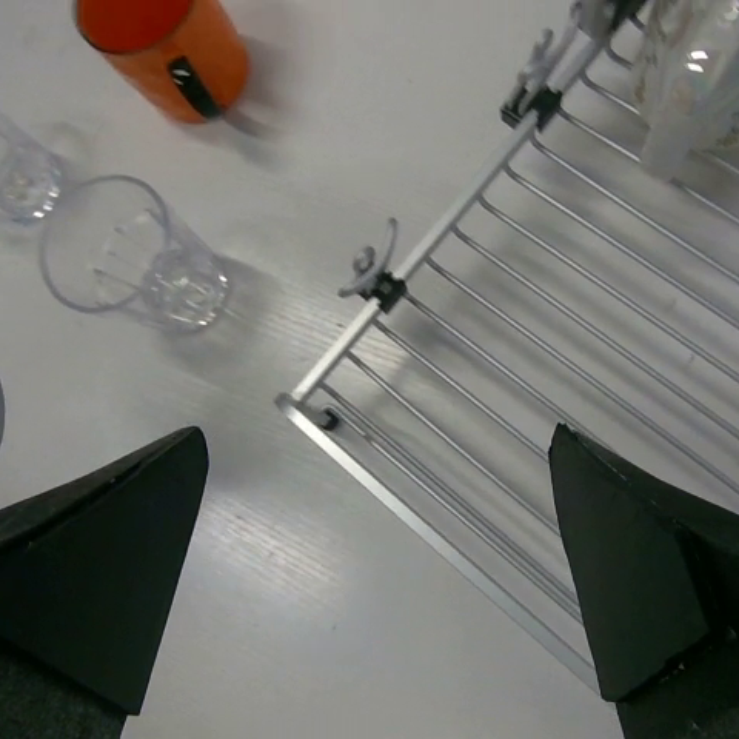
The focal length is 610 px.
Comparing the orange mug at (177, 50) and the dish rack at (684, 322), the object at the greater distance from the gripper's fingertips is the orange mug.
Pushing the white mug at (721, 65) to the orange mug at (177, 50) moves it, in depth from the camera, farther
The white mug at (721, 65) is placed, relative to the orange mug at (177, 50), to the right in this shot.
In image terms, the vertical direction the white mug at (721, 65) must move to reach the dish rack at (684, 322) is down.
